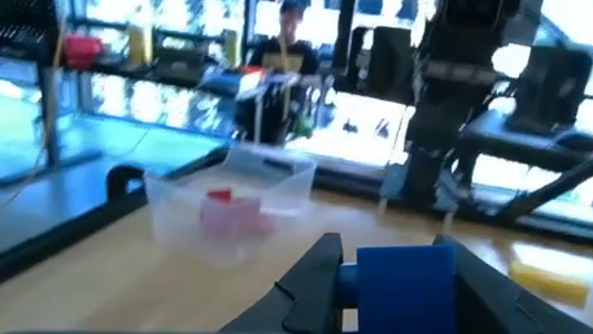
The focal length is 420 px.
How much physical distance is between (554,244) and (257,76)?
73.72 inches

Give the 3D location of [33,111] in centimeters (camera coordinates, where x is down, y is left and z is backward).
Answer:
(-47.3, 222.7, -385.1)

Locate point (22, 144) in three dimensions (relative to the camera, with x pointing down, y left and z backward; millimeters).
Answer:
(-166, 2084, -3468)

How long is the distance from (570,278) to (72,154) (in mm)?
3501

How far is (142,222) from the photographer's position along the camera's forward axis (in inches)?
22.21

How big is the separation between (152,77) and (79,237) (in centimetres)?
178.4

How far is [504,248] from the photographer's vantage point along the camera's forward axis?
57.3cm

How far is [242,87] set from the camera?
6.770ft

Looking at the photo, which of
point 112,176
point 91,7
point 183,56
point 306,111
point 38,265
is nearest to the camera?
point 38,265

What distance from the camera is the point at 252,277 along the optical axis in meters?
0.465

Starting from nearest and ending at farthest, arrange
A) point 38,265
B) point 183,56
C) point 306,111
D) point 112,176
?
point 38,265 < point 112,176 < point 183,56 < point 306,111

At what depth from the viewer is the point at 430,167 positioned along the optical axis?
654mm

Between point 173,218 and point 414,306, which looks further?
point 173,218

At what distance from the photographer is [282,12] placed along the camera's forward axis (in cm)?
314.8

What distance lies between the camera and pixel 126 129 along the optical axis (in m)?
3.976

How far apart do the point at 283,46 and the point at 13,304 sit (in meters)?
2.723

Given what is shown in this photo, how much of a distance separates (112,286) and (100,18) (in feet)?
12.607

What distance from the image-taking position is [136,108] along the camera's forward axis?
383.1 cm

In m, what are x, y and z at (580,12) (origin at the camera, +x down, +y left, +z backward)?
(-1.101, -2.015, -2.761)

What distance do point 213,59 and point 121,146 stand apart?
1.714 metres

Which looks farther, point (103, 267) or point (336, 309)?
point (103, 267)

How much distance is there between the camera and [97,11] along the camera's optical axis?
12.188ft

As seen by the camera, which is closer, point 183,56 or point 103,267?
point 103,267
